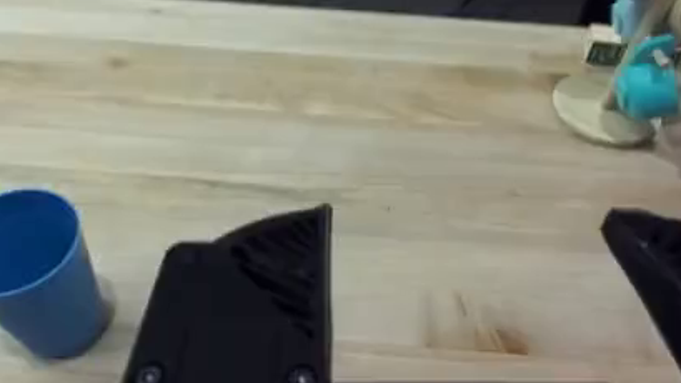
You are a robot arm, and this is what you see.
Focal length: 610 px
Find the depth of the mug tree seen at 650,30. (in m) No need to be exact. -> Approx. 0.51 m.
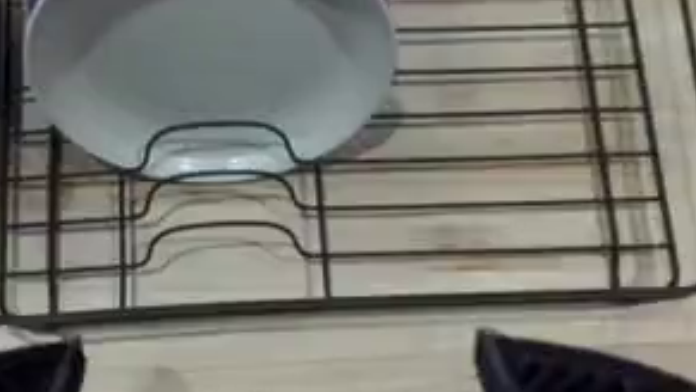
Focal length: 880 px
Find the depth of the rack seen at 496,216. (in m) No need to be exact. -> Approx. 0.50 m.
